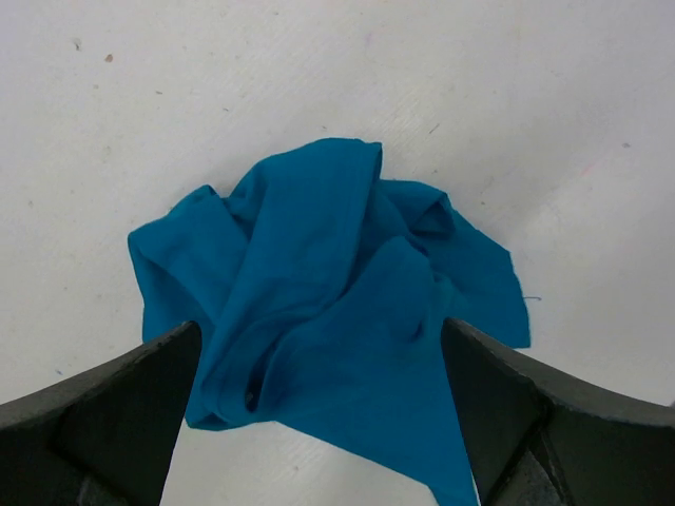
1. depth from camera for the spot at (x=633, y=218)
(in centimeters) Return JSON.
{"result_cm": 30.6}
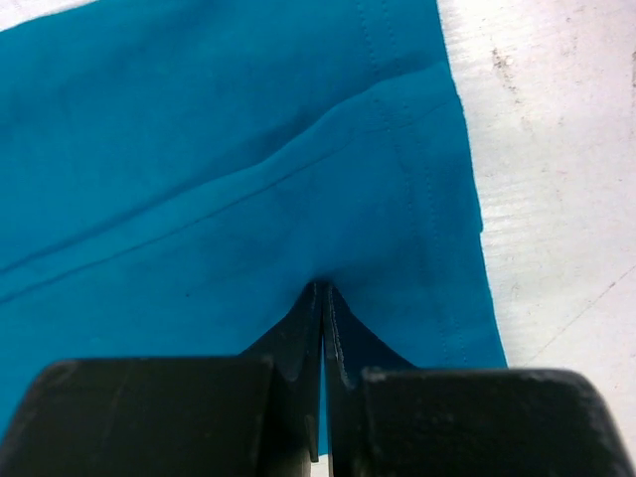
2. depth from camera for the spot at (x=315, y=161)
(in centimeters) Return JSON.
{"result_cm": 13.4}
